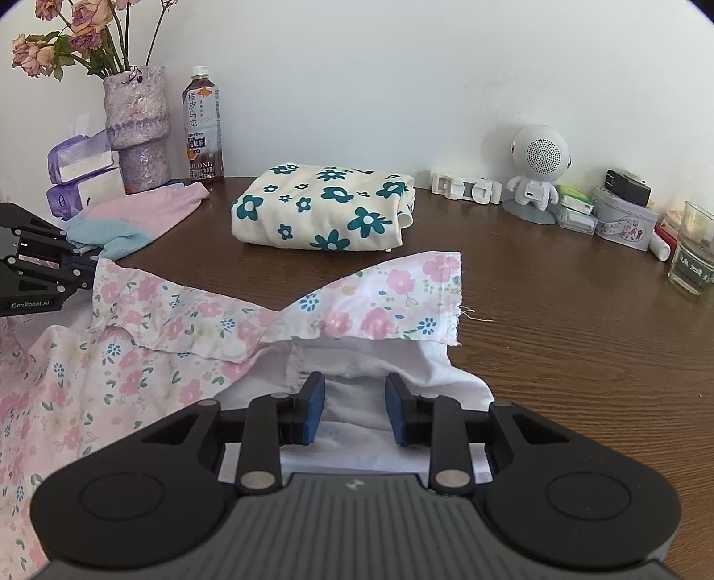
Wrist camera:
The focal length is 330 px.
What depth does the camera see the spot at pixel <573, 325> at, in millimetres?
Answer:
Maybe 220 mm.
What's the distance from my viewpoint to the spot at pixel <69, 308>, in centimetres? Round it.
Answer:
Close to 21 cm.
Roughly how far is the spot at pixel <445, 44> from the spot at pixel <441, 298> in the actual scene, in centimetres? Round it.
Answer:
Estimated: 42 cm.
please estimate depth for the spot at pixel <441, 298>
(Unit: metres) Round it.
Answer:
About 0.17 m.
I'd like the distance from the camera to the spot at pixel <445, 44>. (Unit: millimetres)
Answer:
Its depth is about 358 mm.
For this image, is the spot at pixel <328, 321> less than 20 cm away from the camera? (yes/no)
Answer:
yes
